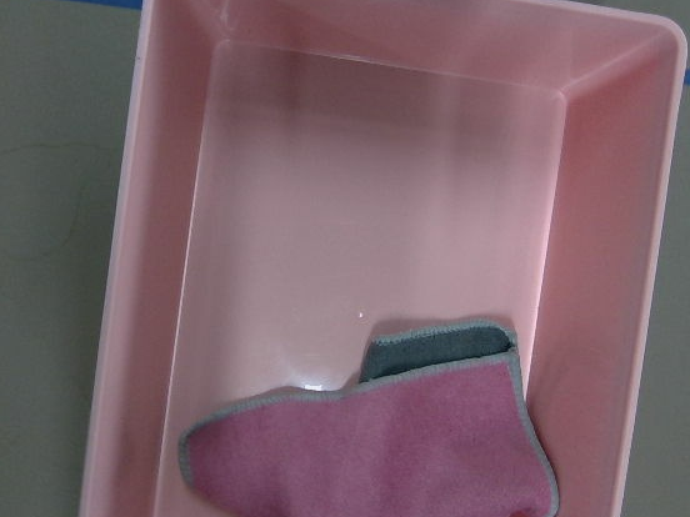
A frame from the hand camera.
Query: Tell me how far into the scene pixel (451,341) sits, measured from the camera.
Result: The depth is 36.1 centimetres.
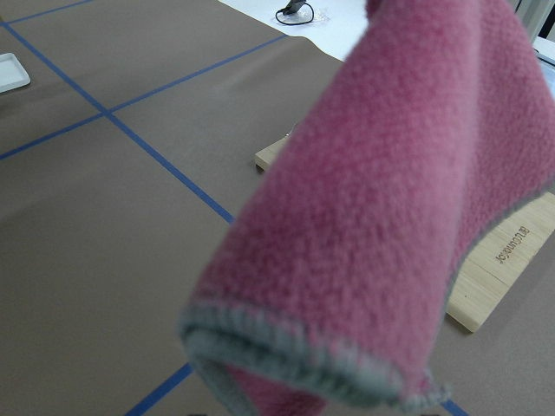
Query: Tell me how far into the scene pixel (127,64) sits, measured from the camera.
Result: The depth is 70.5 centimetres.
